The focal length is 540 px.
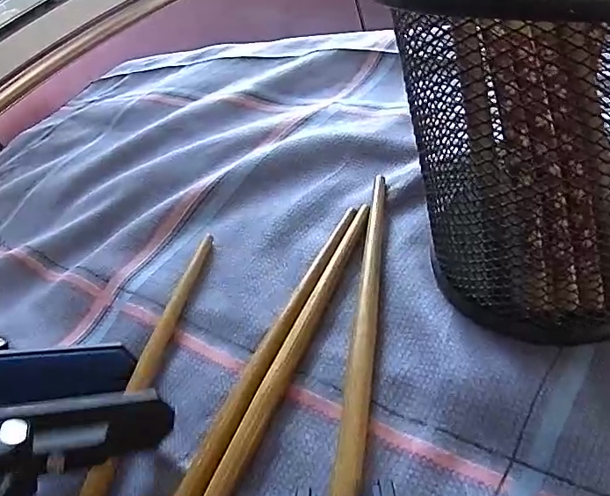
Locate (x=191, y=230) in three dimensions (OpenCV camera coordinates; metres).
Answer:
(-0.049, -0.008, 0.230)

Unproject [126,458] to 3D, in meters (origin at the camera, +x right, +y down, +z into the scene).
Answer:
(-0.056, 0.062, 0.151)

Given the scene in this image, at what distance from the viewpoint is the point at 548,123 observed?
103 mm

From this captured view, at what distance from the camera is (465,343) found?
14.7 centimetres

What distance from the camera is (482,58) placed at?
101 mm

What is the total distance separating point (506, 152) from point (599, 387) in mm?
66

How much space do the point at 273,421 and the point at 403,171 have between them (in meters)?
0.121

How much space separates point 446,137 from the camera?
0.125 m

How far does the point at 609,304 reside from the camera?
0.130m

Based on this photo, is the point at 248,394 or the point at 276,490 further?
the point at 248,394

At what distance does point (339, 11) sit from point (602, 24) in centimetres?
100.0

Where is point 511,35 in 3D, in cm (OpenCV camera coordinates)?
(3.8, -4.2, 9.3)

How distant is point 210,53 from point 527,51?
366 millimetres

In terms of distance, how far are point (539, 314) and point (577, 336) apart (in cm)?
1.4

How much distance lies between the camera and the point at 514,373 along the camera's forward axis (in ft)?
0.439

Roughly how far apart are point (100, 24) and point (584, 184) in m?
0.682

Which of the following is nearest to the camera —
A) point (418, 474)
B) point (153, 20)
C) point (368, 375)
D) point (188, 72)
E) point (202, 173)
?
point (418, 474)

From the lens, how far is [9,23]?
2.303ft

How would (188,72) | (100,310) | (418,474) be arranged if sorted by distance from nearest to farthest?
1. (418,474)
2. (100,310)
3. (188,72)

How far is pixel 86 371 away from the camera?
0.164 metres

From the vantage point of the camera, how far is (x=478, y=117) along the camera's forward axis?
113 millimetres

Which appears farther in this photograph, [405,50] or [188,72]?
[188,72]

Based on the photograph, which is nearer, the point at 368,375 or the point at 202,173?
the point at 368,375
